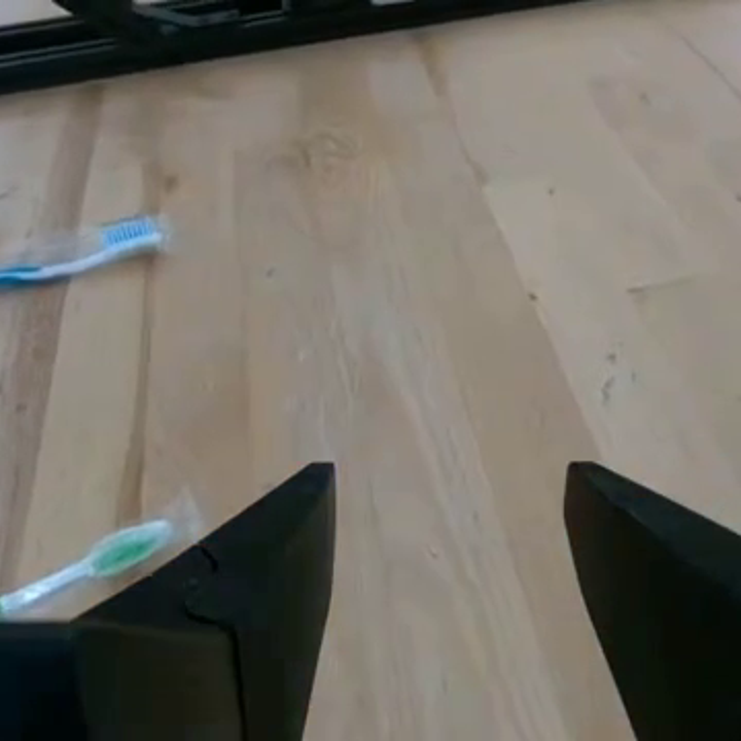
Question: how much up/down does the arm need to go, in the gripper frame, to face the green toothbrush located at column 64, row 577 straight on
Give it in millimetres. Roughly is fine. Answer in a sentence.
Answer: Go 102 mm down.

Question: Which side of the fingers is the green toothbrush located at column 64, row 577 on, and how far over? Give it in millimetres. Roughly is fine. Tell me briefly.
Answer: 130 mm to the left, approximately.

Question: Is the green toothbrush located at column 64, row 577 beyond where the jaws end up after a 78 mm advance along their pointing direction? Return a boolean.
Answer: True

